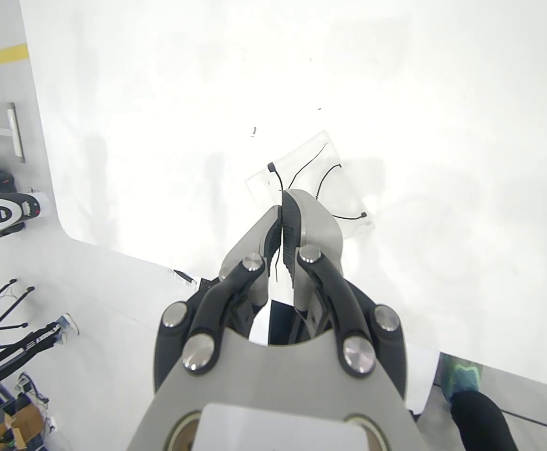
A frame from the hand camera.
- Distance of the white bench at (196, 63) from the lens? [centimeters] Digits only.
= 24.0
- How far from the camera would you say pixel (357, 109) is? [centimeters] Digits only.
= 18.4
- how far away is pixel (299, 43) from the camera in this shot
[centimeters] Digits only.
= 18.8
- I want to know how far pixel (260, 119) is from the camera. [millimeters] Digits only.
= 226
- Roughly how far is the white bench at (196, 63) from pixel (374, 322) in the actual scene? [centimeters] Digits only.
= 31.3
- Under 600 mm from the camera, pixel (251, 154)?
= Yes.
